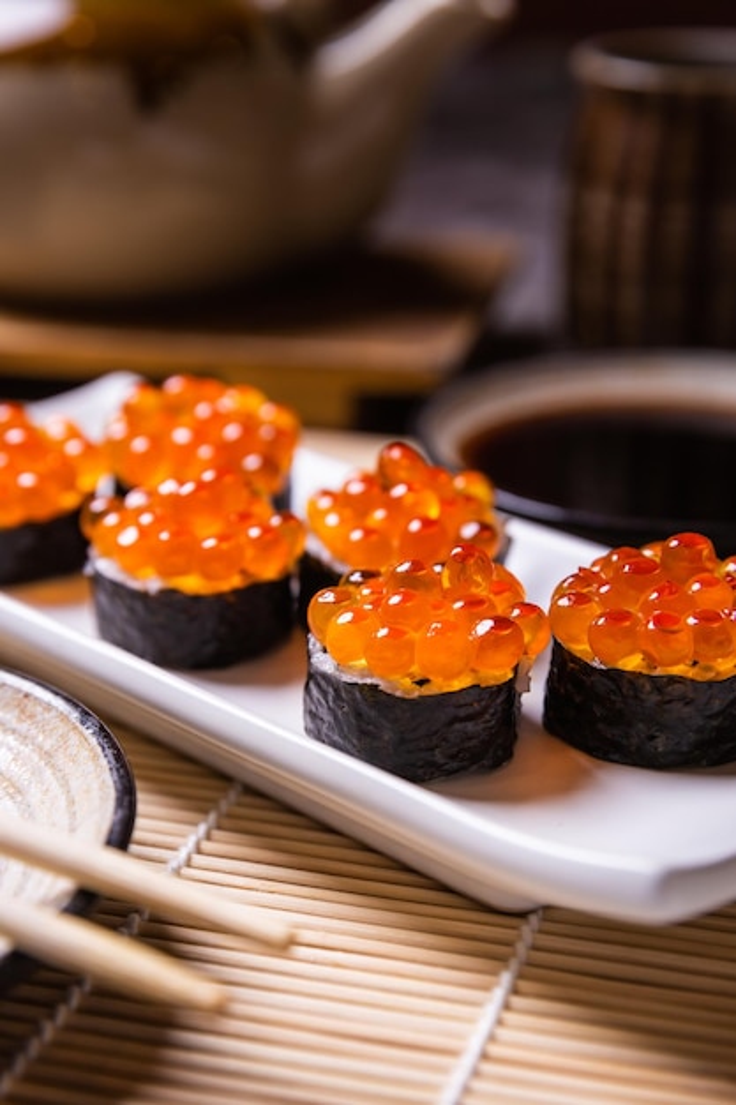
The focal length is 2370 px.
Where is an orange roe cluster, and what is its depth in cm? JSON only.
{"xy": [431, 622], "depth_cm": 36.2}
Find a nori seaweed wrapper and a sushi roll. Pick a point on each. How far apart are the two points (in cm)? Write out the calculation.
Nori seaweed wrapper: at (410, 724), depth ~ 36.4 cm
Sushi roll: at (422, 664), depth ~ 36.2 cm
Offset across the image ~ 0.9 cm
Depth offset = 36.4 - 36.2 = 0.2 cm
Straight-line distance = sqrt(offset across the image**2 + depth offset**2) = sqrt(0.9**2 + 0.2**2) = 0.9 cm
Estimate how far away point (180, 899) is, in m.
0.322
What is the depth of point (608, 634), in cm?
36.5
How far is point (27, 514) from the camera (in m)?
0.437
